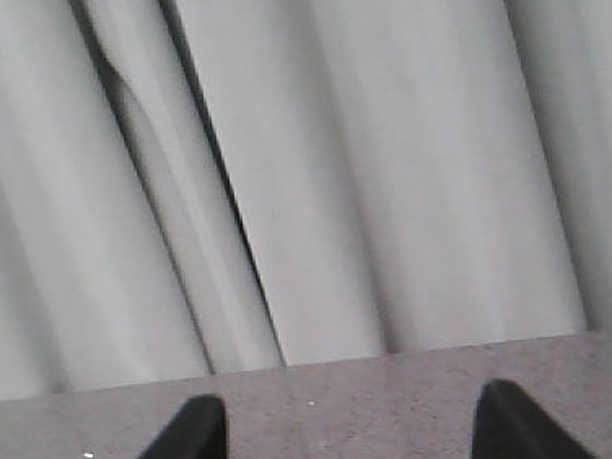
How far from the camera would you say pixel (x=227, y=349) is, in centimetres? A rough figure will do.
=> roughly 73 centimetres
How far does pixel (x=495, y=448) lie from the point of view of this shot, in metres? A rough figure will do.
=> roughly 0.10 metres
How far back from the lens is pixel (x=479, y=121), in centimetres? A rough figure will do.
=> roughly 59 centimetres
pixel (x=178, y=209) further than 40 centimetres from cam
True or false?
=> true
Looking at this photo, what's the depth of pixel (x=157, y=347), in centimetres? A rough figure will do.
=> roughly 75 centimetres
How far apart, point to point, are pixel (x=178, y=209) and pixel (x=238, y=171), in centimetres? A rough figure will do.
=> roughly 8 centimetres
